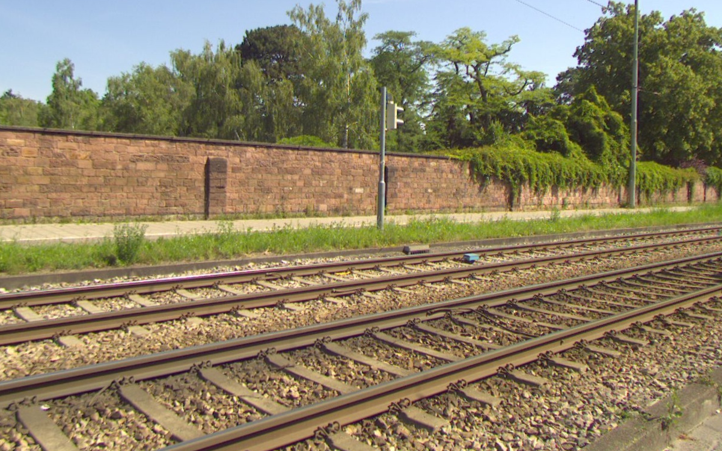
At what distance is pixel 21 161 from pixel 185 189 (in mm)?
4003

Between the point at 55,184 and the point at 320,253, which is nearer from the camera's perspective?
the point at 320,253

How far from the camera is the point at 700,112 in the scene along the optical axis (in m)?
46.5

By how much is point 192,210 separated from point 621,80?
45283 mm

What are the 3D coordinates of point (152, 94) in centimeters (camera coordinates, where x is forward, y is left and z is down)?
(5982, 2158, -1309)

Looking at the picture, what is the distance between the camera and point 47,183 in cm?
1270

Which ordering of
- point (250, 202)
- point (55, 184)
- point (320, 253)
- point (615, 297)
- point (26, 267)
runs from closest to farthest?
1. point (26, 267)
2. point (615, 297)
3. point (320, 253)
4. point (55, 184)
5. point (250, 202)

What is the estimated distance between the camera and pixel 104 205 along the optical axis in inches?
538

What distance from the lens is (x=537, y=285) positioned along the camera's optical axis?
8.33 m

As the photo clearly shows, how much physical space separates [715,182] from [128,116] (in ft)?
180

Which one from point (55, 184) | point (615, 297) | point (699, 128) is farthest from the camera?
point (699, 128)

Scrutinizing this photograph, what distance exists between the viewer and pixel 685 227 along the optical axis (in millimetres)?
23010

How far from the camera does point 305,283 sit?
8679 mm

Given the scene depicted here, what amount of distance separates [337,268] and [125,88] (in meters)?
56.4

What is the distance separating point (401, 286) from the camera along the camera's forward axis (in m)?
8.47

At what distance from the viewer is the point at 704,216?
1000 inches

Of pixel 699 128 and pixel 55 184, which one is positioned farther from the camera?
pixel 699 128

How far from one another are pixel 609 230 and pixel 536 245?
564 centimetres

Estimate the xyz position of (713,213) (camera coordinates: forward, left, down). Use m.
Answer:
(27.56, -15.38, -0.56)

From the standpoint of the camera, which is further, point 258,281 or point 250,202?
point 250,202

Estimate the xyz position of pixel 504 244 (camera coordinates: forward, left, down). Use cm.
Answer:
(1468, -341, 43)

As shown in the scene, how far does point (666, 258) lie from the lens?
13.2 meters

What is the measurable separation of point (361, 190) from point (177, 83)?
165 ft
